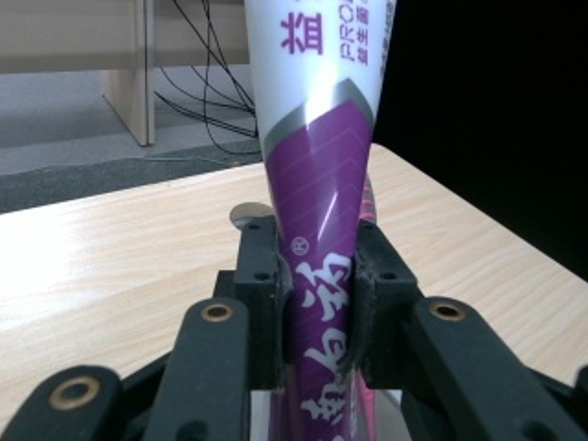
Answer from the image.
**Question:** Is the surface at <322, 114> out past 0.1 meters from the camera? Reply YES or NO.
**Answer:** NO

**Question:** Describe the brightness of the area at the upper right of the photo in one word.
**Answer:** Dark

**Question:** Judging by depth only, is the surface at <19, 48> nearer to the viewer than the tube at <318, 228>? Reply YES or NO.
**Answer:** NO

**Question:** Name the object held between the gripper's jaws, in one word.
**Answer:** Tube

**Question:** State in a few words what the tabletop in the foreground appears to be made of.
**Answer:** Light wood or wood laminate

